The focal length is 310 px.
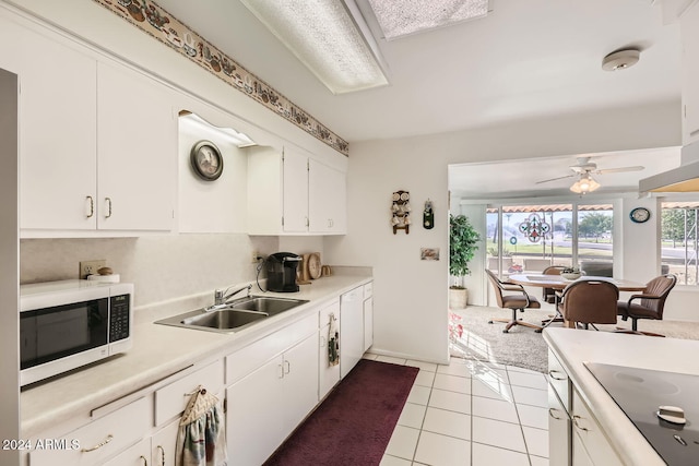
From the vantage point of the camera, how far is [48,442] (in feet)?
2.78

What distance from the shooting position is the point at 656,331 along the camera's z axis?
461 centimetres

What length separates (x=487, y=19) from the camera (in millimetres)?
1510

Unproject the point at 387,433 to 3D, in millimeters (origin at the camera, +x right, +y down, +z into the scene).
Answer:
(259, 1379, 2121)

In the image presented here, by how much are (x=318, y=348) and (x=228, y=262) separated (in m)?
0.94

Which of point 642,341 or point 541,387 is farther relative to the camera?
point 541,387

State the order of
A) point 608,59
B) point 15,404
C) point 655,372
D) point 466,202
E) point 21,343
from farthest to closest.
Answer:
point 466,202 > point 608,59 > point 655,372 > point 21,343 > point 15,404

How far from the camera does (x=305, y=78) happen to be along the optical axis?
2113mm

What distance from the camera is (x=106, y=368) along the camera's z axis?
1111 mm

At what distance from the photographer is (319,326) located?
2330 millimetres

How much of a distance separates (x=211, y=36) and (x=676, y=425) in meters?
2.43

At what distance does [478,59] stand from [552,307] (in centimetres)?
558

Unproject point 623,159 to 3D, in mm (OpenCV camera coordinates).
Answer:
(3486, -932, 3939)

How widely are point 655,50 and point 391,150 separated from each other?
209 centimetres

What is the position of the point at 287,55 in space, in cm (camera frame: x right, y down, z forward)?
(-37, -106, 184)

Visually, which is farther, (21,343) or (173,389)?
(173,389)

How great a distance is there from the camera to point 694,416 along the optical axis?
0.87m

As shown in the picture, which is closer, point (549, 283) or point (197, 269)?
point (197, 269)

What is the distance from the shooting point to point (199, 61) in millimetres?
1679

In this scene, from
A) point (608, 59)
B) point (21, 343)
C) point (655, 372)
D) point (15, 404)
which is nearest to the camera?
point (15, 404)

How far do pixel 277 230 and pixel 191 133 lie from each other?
88 centimetres

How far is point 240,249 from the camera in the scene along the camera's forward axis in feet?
8.09

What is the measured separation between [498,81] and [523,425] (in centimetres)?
243
